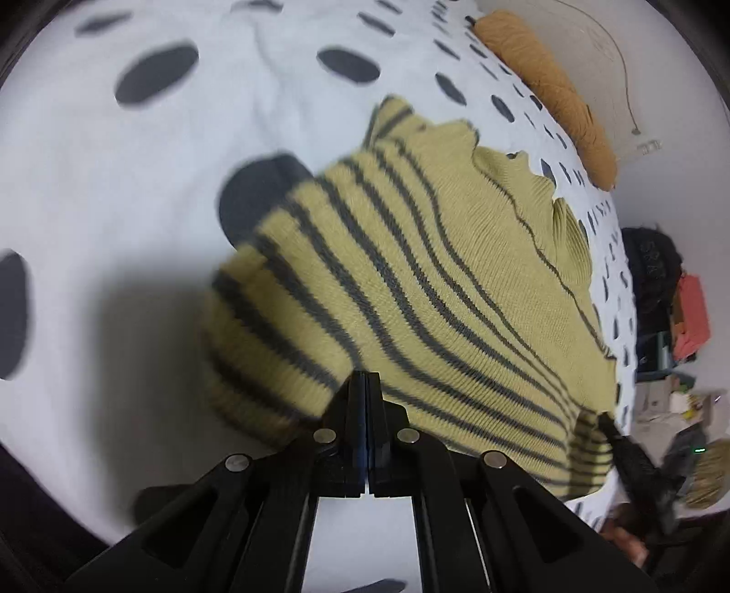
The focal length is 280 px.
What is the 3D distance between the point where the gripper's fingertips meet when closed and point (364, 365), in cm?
1.2

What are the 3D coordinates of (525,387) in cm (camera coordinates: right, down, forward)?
(12.7, 6.2, 18.2)

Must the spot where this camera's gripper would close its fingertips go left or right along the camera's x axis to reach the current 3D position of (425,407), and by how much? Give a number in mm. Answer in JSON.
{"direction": "right", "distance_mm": 36}

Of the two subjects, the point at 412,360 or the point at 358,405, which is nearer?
the point at 358,405

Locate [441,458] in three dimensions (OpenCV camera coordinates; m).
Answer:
(0.023, 0.042, 0.067)

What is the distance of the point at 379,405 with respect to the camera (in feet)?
0.312

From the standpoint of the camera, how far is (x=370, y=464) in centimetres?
7.1

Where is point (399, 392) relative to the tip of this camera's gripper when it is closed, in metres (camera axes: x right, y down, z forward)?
(0.020, 0.008, 0.004)

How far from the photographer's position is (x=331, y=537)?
10.6 centimetres

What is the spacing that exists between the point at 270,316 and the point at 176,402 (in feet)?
0.173

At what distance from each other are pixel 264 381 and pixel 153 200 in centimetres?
9.3

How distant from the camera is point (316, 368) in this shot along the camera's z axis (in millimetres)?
106

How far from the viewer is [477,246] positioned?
182 millimetres

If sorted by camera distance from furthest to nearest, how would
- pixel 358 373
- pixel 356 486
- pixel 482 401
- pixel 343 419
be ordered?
pixel 482 401, pixel 358 373, pixel 343 419, pixel 356 486

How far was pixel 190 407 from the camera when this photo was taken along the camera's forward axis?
0.299 ft

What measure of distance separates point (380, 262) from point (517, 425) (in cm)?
15.8

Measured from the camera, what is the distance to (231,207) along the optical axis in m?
0.112

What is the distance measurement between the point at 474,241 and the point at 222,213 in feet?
0.520

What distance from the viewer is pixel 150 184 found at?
9.2 centimetres

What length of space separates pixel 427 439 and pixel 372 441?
1.6 cm

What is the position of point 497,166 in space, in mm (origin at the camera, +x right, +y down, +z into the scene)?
(137, -137, 230)

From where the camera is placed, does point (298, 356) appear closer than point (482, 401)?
Yes

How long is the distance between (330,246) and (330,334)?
3.7 centimetres

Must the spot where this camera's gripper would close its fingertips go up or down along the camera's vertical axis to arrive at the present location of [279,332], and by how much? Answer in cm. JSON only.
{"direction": "up", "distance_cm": 2.5}

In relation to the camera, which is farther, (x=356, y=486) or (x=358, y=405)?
(x=358, y=405)

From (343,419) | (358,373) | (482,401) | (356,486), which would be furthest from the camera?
(482,401)

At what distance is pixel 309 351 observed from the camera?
0.105 metres
